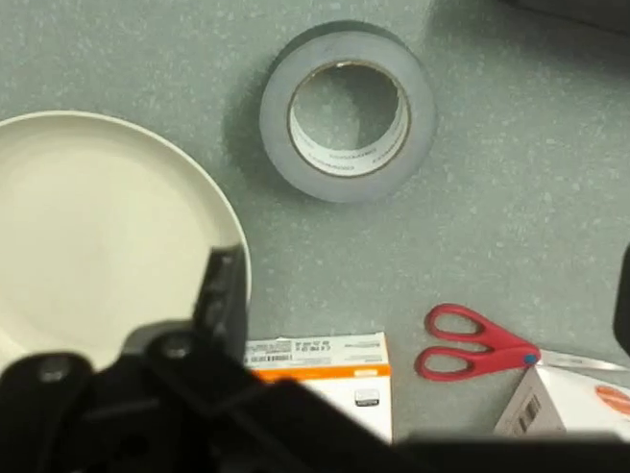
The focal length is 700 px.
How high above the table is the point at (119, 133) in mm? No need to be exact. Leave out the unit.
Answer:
16
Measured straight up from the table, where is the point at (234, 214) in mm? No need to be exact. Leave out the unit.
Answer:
22
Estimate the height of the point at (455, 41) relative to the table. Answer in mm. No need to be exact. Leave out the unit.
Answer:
0
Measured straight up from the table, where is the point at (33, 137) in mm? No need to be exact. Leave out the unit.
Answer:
17
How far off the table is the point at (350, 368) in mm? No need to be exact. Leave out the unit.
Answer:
42
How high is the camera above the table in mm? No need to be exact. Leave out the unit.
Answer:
494
